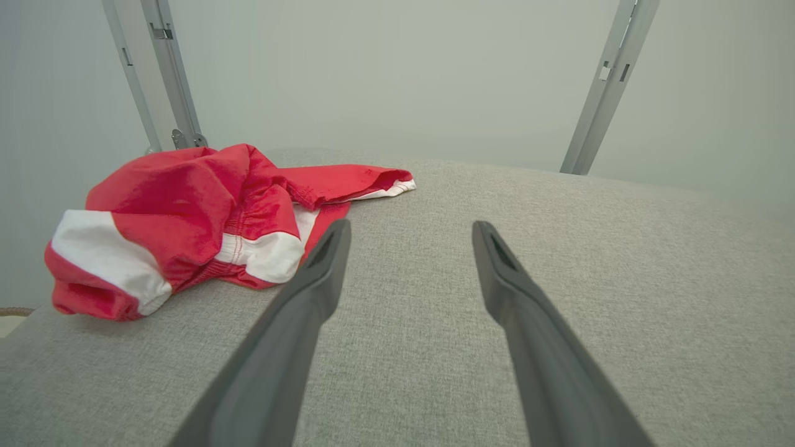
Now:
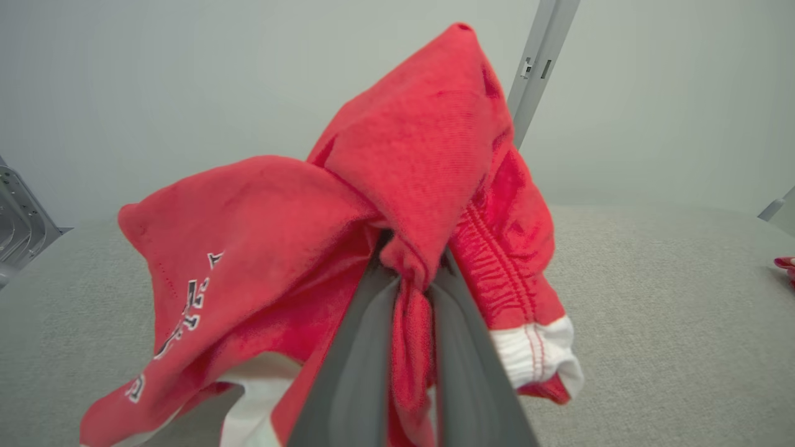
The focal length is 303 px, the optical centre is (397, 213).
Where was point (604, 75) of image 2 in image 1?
[688, 80]
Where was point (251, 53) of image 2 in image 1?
[378, 59]
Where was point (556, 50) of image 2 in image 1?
[635, 55]
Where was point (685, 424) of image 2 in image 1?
[716, 296]
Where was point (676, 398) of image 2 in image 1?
[711, 282]
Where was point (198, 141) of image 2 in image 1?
[328, 126]
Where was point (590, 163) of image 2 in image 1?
[679, 171]
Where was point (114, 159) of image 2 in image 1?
[269, 136]
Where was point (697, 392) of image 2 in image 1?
[735, 284]
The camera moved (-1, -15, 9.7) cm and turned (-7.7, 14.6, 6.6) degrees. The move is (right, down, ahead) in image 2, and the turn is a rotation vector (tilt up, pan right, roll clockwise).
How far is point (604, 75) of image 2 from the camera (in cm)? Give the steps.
Same point in image 1: (688, 80)
Lens distortion: too large to triangulate
Depth by eye ≈ 59.3 cm
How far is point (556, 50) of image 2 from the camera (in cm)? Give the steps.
Same point in image 1: (635, 55)
Lens distortion: too large to triangulate
Depth by eye ≈ 55.2 cm
